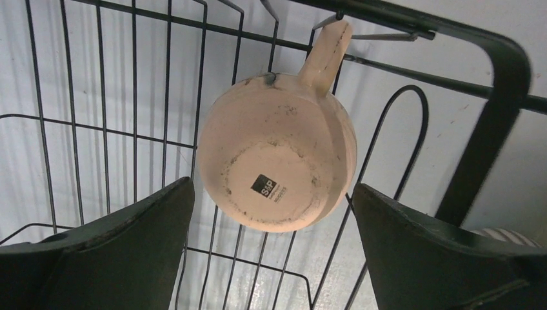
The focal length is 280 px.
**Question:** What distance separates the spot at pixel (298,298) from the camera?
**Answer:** 33.8 cm

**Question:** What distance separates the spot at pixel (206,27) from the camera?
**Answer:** 22.2 cm

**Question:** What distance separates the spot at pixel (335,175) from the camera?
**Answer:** 14.5 cm

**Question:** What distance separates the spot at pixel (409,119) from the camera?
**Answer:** 24.6 cm

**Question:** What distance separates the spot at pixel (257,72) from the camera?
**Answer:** 23.6 cm

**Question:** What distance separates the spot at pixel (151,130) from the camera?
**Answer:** 26.0 cm

